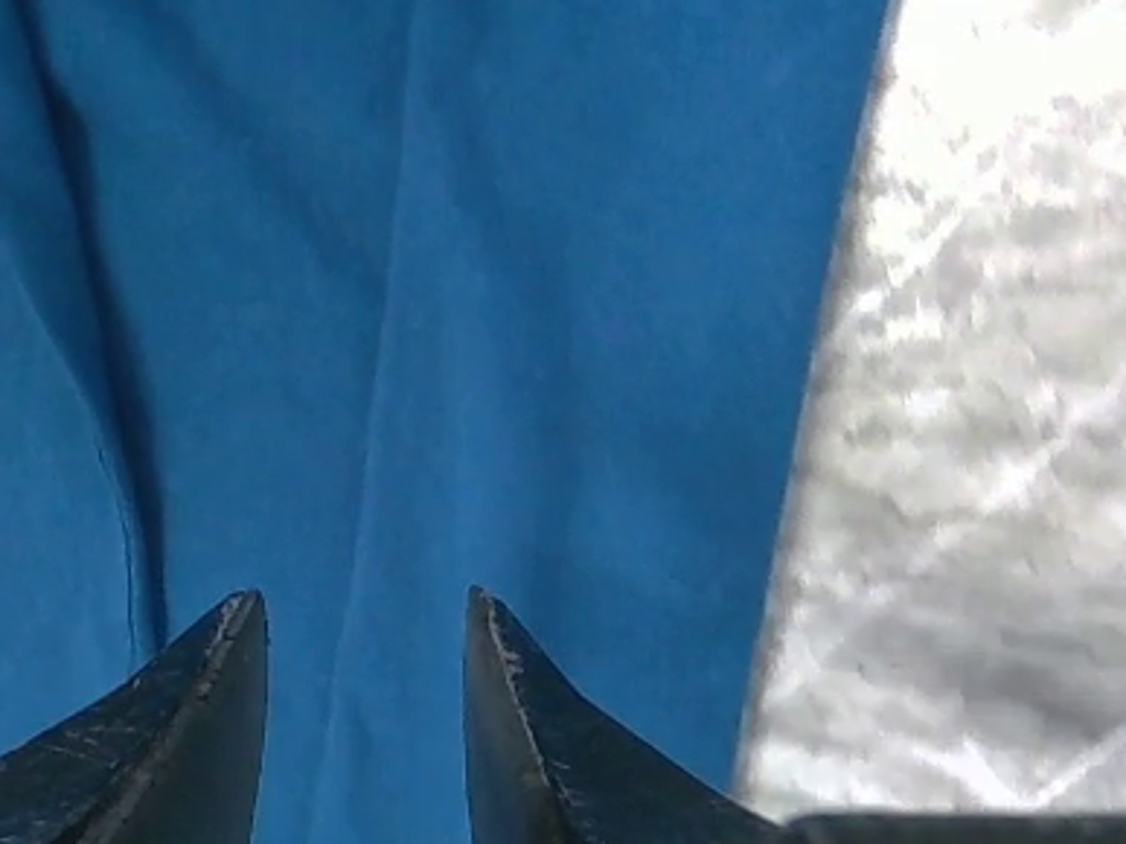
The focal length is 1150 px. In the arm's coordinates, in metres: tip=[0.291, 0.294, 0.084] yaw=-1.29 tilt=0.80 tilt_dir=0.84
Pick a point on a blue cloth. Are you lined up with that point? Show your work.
Blue cloth: at (330, 173)
Spot straight below the gripper: (546, 513)
Error right in the image: about -0.045 m
Error up in the image: about 0.060 m
Image right, in the arm's axes = (cos(yaw), sin(yaw)) = (cos(-1.29), sin(-1.29)) = (0.277, -0.961)
Image up, in the arm's axes = (-sin(yaw), cos(yaw)) = (0.961, 0.277)
Move = error right * image right + error up * image up = -0.045 * (0.277, -0.961) + 0.060 * (0.961, 0.277) = (0.045, 0.060) m
Target = tip + move = (0.291, 0.294) + (0.045, 0.060) = (0.336, 0.354) m
Length of the move = sqrt(0.045^2 + 0.060^2) = 0.075 m
Lined up (within 0.02 m)? 0.075 >= 0.02, so no
